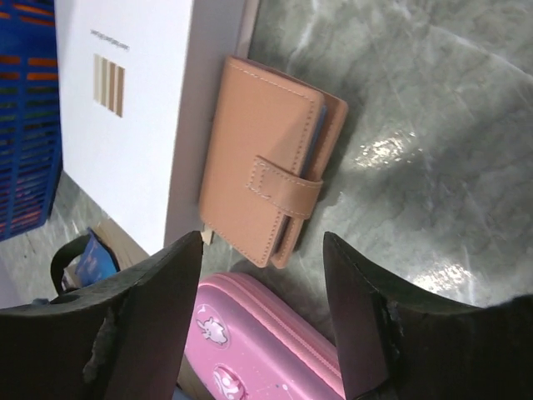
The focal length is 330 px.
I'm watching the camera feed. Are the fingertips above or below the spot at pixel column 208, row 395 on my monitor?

In the photo, the fingertips are above the spot at pixel column 208, row 395.

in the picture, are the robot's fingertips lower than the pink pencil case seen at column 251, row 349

No.

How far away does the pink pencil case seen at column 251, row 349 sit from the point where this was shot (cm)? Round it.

Seen from the camera, the pink pencil case seen at column 251, row 349 lies at a depth of 19 cm.

